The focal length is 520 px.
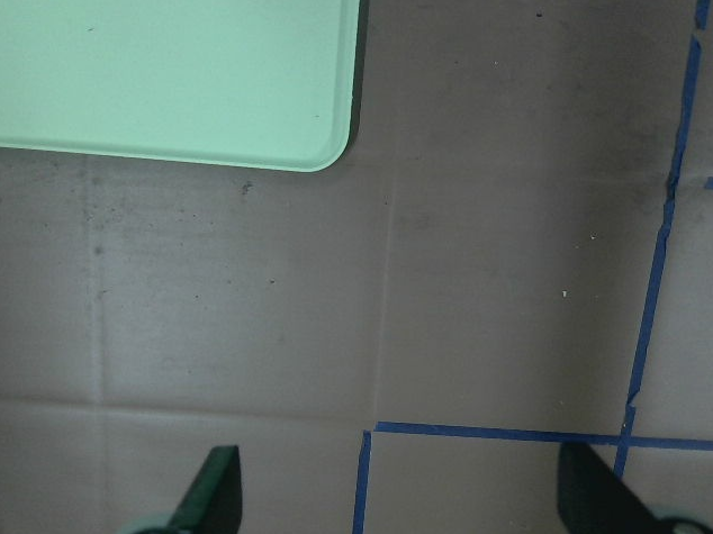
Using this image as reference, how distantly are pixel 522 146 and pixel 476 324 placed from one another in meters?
0.155

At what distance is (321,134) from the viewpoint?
422 millimetres

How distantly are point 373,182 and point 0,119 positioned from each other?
12.04 inches

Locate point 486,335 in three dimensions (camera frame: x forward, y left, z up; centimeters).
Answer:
(45.7, -11.4, -6.0)

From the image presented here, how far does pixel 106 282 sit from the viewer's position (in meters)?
0.449

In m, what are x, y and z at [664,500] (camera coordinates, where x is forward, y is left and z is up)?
(0.491, -0.294, -0.224)

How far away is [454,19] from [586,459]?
1.195ft

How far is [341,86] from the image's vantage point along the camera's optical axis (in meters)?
0.413

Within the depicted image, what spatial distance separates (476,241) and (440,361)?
0.112 m

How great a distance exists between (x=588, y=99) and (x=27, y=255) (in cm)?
48.5

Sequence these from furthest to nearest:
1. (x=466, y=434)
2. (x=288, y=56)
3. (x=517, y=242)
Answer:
(x=466, y=434) → (x=517, y=242) → (x=288, y=56)

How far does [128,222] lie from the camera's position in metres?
0.438

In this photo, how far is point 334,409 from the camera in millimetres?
472

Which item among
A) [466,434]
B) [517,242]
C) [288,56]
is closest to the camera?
[288,56]

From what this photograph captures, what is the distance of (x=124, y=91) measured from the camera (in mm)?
414

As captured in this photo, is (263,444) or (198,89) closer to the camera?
(198,89)

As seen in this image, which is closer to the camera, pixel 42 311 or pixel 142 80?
pixel 142 80

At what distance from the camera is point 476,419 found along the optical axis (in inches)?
18.65

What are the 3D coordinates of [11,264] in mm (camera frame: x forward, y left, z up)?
(447, 295, 2)

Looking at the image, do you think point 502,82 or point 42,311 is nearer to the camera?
point 502,82

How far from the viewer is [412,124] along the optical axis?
420 mm

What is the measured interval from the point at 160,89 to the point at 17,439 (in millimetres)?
346

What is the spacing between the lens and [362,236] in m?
0.439
